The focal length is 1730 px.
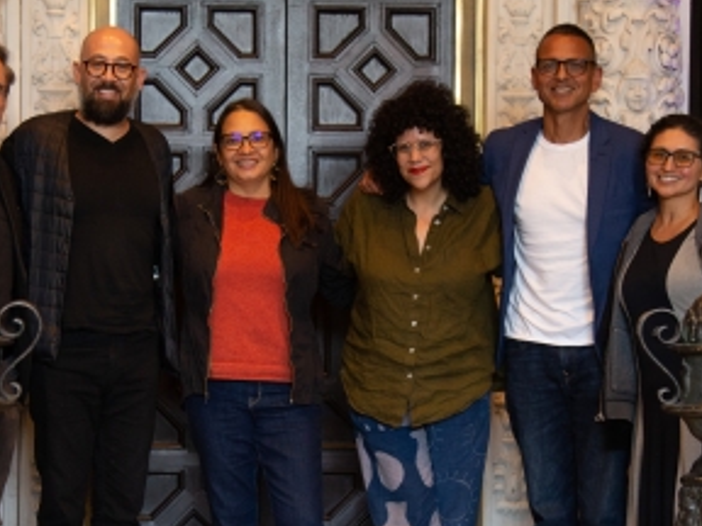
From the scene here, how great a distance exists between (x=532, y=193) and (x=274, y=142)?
77 cm

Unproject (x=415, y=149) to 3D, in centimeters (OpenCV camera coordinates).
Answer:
(18, -32, 499)

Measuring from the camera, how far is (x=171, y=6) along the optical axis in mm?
5735

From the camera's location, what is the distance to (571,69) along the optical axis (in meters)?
4.98

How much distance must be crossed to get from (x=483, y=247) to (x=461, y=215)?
4.5 inches

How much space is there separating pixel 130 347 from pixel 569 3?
188 centimetres

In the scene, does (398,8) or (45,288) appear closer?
(45,288)

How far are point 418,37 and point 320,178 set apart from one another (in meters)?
0.57

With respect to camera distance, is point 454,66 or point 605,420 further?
point 454,66

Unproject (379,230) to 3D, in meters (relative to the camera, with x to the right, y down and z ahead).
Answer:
(0.08, -0.10, 5.12)

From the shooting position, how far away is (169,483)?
5745mm

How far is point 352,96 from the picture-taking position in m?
5.76

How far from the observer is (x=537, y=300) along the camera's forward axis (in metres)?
5.05

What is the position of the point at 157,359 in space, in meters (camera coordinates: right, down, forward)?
(-0.57, 0.28, 5.05)

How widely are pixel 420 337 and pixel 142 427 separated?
2.79 ft

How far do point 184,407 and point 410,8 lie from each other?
1.53 m

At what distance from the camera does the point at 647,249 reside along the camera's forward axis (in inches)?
192

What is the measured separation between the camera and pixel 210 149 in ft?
18.6

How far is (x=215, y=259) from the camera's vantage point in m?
5.04

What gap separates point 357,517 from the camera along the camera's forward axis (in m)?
5.78

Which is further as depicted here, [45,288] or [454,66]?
[454,66]
